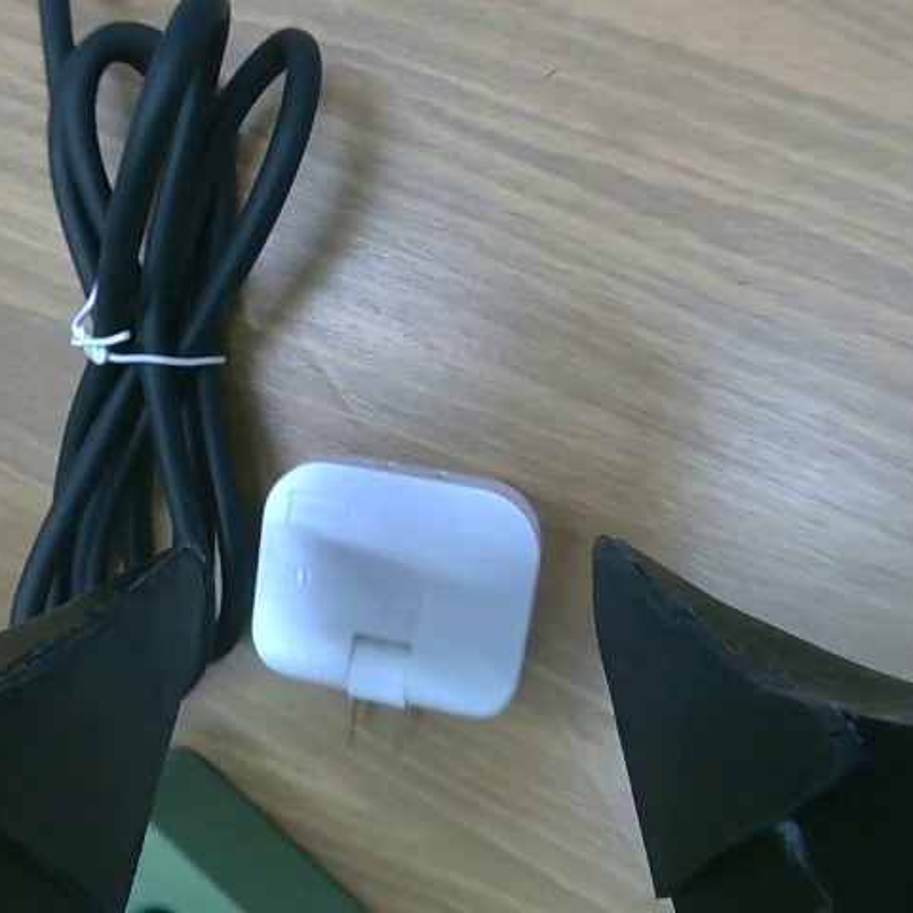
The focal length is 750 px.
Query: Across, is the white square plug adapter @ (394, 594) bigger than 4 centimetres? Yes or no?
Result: Yes
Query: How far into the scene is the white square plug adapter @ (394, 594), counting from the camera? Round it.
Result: 17 centimetres
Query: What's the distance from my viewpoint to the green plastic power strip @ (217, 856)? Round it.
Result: 18 centimetres
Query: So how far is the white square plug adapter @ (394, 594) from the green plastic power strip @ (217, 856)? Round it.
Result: 8 centimetres
